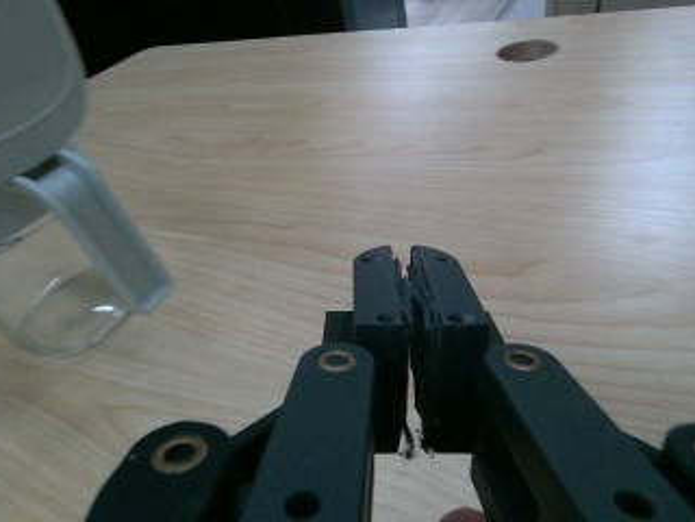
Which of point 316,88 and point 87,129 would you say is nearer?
point 316,88

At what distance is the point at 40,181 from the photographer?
0.176 metres

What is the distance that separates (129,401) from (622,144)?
0.939 feet

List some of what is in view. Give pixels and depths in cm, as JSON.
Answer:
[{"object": "jar", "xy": [24, 270], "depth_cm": 30.1}]

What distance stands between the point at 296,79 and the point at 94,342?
1.046 feet

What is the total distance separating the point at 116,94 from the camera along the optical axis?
548mm

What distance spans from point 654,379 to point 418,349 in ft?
0.401

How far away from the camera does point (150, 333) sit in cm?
23.2

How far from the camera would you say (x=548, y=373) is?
0.066m

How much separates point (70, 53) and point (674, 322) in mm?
245

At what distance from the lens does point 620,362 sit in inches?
6.55

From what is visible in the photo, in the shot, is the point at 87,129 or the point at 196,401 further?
the point at 87,129

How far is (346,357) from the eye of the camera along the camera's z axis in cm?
7.1

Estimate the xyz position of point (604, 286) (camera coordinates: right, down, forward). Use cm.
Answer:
(10.8, 1.0, 19.3)

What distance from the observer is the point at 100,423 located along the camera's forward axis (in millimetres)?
198

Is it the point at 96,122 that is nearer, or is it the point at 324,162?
the point at 324,162

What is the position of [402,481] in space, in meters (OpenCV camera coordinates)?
(0.018, 0.071, 0.151)

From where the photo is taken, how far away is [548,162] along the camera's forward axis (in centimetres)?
26.6
